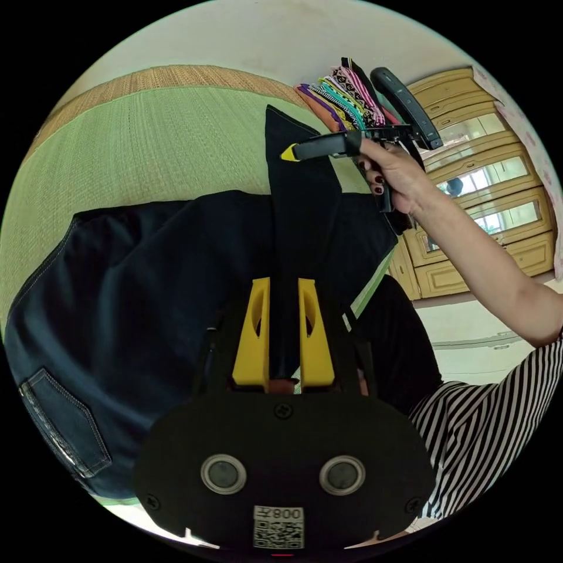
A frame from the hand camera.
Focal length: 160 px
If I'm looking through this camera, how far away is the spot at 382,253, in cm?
It's roughly 52.2 cm from the lens.
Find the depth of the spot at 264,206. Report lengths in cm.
27.5 cm or so.
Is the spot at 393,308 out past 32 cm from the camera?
yes
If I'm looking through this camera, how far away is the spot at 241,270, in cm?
The spot at 241,270 sits about 23.6 cm away.
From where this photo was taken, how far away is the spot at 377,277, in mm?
Maybe 479 mm.
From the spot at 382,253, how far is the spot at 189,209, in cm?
Somewhere around 57.9 cm.
